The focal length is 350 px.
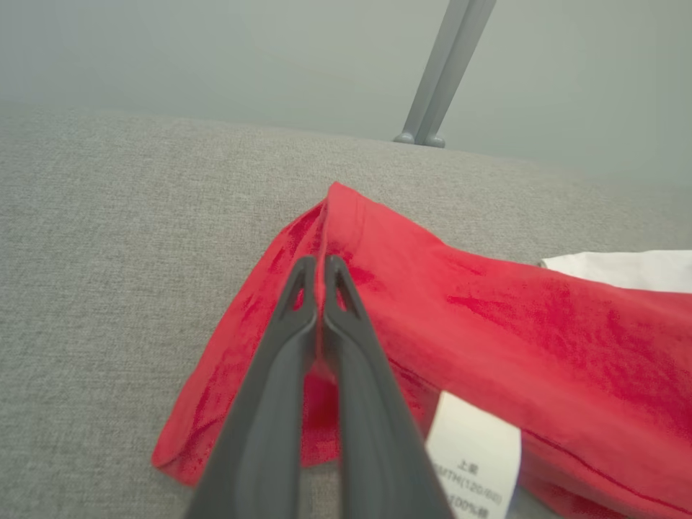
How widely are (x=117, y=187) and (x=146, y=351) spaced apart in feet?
0.385

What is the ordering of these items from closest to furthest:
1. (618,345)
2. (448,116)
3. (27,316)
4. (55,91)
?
1. (27,316)
2. (618,345)
3. (55,91)
4. (448,116)

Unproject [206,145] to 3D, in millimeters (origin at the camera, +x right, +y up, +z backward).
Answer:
(-107, 88, -258)

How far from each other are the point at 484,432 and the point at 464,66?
624mm

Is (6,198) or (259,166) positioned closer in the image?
(6,198)

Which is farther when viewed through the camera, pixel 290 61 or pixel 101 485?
pixel 290 61

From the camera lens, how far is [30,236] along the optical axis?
0.529 ft

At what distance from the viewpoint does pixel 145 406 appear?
0.127 meters

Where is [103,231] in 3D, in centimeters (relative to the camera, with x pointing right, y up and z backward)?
(-13.0, 1.5, -17.5)

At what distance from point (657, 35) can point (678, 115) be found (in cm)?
20.3

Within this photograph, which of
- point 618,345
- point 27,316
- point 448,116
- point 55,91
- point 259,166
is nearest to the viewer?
point 27,316

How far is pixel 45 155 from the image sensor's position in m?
0.207

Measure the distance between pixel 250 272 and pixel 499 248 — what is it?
0.162m

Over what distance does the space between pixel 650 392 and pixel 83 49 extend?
0.700 m

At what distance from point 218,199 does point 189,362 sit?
10.9 cm

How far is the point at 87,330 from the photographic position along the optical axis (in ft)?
0.454

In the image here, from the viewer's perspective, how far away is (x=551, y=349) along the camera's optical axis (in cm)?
17.4

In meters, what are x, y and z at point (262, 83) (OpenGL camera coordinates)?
(-0.134, 0.283, -0.545)

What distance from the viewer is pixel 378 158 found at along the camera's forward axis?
30.6cm

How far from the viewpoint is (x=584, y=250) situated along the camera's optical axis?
26.5 centimetres

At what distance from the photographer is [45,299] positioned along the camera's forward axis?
142 millimetres

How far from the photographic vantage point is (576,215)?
1.002ft

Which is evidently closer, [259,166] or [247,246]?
[247,246]
